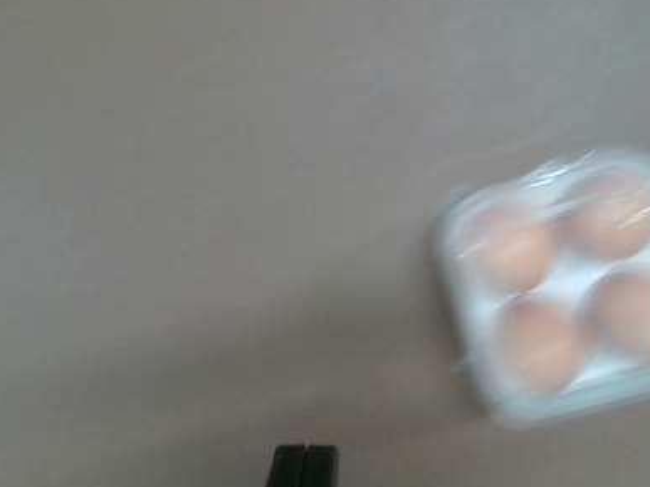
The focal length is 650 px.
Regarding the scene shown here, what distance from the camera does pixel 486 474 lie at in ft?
1.084

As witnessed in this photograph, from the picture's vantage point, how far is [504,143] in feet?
1.036

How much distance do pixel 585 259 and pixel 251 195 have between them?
163 mm

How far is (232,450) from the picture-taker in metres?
0.345

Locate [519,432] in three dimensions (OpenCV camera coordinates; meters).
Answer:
(0.099, 0.096, 0.327)

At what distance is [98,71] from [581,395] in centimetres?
28.9

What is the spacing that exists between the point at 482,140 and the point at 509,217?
0.178ft

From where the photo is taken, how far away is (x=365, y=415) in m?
0.335

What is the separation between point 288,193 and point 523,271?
0.122 meters

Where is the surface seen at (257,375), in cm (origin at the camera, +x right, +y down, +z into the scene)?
(-3.5, 6.8, 34.0)

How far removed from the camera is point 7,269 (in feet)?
1.150

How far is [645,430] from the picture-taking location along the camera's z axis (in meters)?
0.319

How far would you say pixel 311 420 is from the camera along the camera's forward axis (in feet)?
1.111

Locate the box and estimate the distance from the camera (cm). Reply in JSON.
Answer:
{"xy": [585, 284], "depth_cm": 28.4}

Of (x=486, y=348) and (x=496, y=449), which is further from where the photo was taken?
(x=496, y=449)

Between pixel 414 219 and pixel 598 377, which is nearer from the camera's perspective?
pixel 598 377

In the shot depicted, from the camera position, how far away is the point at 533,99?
0.312 meters

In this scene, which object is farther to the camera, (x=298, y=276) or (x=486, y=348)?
(x=298, y=276)
